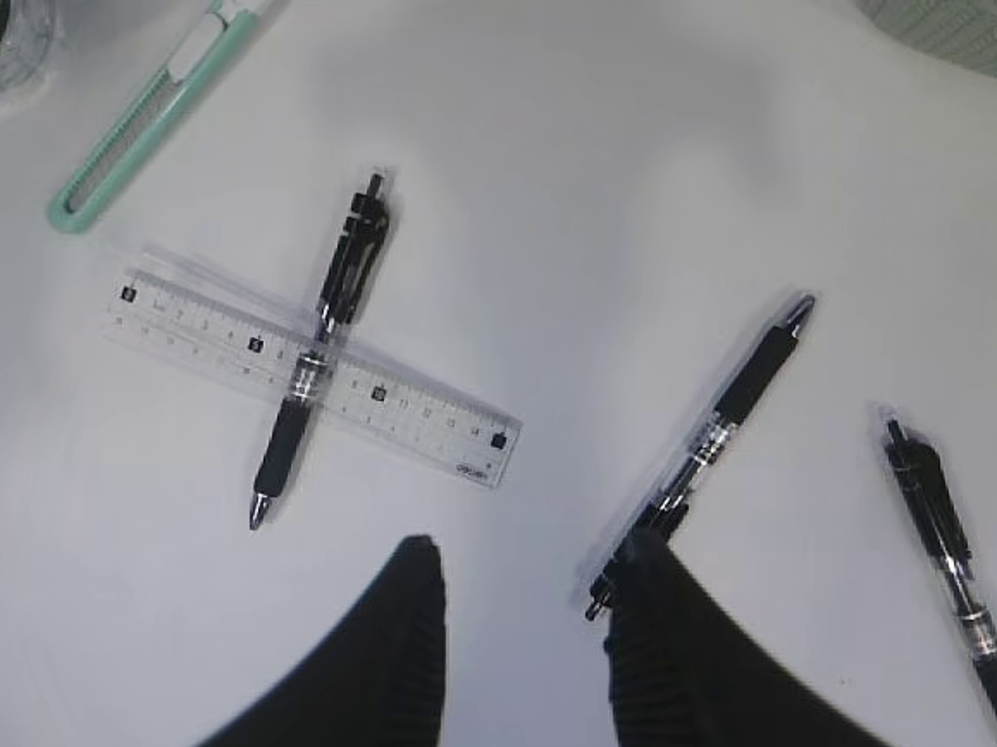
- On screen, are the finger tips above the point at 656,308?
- no
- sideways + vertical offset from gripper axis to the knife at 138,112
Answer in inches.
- left by 5.7 in / up by 1.2 in
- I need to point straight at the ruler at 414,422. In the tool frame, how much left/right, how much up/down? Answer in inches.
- left by 1.5 in / down by 3.2 in
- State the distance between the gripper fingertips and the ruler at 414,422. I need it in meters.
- about 0.217 m
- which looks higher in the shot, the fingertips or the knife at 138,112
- the knife at 138,112
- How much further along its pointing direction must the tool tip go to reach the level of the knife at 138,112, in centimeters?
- about 25.4 cm
